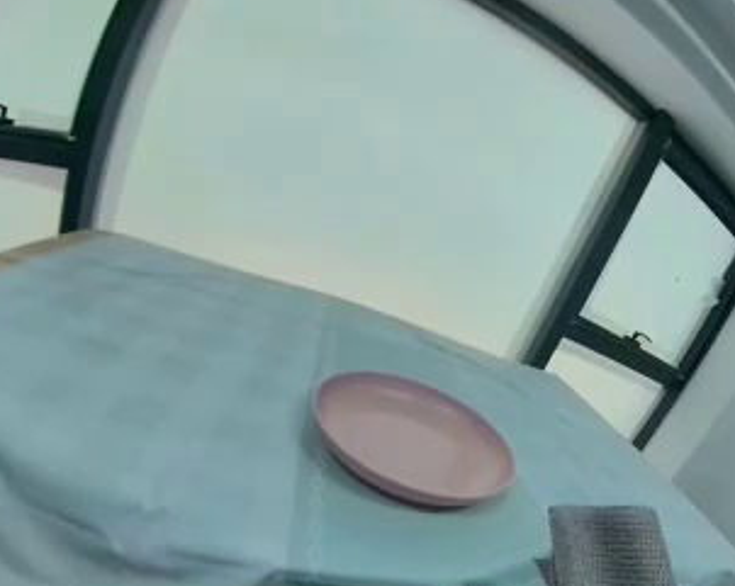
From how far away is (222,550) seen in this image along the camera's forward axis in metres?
0.217

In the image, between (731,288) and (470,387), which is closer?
(470,387)

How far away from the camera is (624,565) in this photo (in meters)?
0.079

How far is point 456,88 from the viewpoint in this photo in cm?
114.9

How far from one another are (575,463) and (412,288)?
34.16 inches

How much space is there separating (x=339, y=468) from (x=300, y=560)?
117 mm

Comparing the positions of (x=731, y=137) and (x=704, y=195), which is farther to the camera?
(x=704, y=195)

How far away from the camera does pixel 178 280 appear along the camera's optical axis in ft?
2.310

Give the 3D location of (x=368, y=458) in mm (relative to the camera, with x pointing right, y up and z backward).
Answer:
(-5, -167, -357)

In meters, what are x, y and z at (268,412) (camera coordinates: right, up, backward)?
(-0.110, -0.123, -0.393)

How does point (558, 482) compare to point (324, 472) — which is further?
point (558, 482)

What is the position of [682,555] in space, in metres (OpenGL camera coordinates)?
(0.433, -0.352, -0.297)

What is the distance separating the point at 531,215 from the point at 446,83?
0.512m

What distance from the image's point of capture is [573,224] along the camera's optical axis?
124.2 cm

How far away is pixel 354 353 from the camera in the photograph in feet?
2.082

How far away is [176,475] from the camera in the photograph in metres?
0.269

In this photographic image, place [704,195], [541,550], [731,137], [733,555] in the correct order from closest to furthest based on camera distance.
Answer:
[541,550]
[733,555]
[731,137]
[704,195]

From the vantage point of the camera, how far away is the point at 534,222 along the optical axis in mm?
1238

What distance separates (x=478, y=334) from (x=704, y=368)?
3.882 ft

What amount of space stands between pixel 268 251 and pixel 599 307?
4.013 ft

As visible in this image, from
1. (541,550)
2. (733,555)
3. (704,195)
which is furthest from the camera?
(704,195)

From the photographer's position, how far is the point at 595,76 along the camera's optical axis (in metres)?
1.097

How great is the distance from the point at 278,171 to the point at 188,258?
1.482ft
